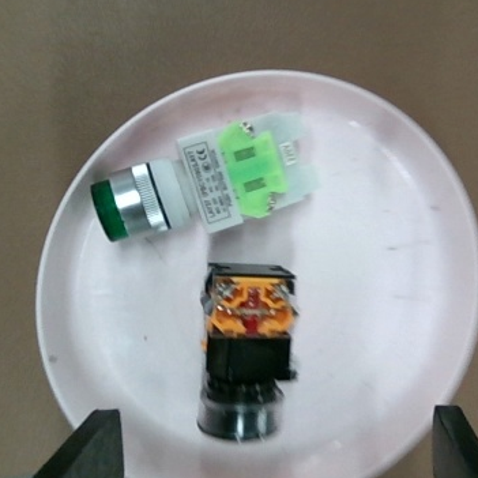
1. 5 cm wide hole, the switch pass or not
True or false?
true
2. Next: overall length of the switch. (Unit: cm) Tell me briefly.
Roughly 6.8 cm.
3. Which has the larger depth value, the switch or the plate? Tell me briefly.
It's the plate.
